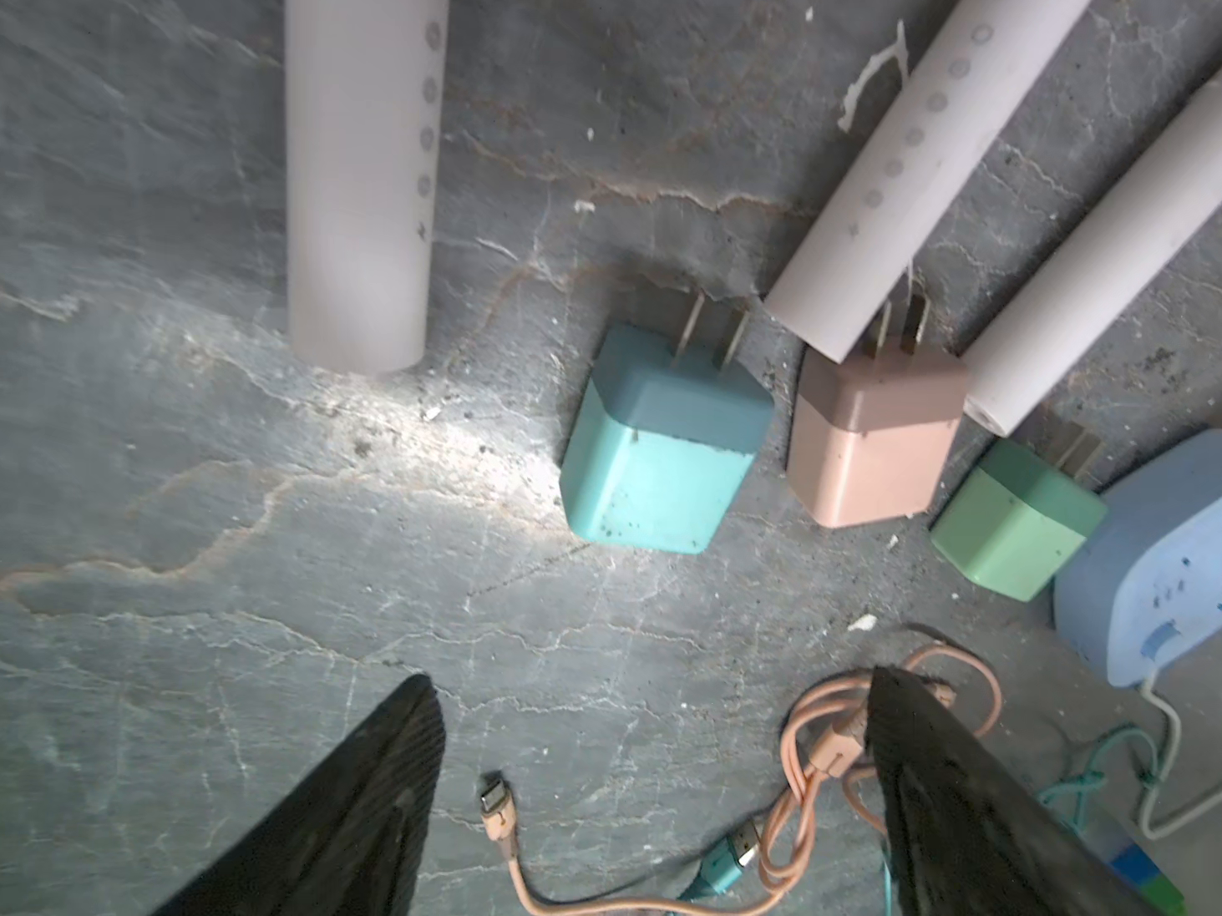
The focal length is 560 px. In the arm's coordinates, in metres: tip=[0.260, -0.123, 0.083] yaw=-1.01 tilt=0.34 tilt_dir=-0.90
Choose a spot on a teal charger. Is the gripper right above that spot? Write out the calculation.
Teal charger: at (660, 444)
Spot straight below the gripper: (593, 531)
Gap right in the picture ≈ 0.016 m
Gap up in the picture ≈ 0.022 m
Picture right, in the arm's axes = (cos(yaw), sin(yaw)) = (cos(-1.01), sin(-1.01)) = (0.532, -0.847)
Picture up, in the arm's axes = (-sin(yaw), cos(yaw)) = (0.847, 0.532)
Move = gap right × picture right + gap up × picture up = 0.016 × (0.532, -0.847) + 0.022 × (0.847, 0.532) = (0.027, -0.002) m
New position = tip + move = (0.260, -0.123) + (0.027, -0.002) = (0.287, -0.125) m
Length of the move = √(0.027² + (-0.002)²) = 0.027 m
Lined up (within 0.02 m)? 0.027 ≥ 0.02, so no
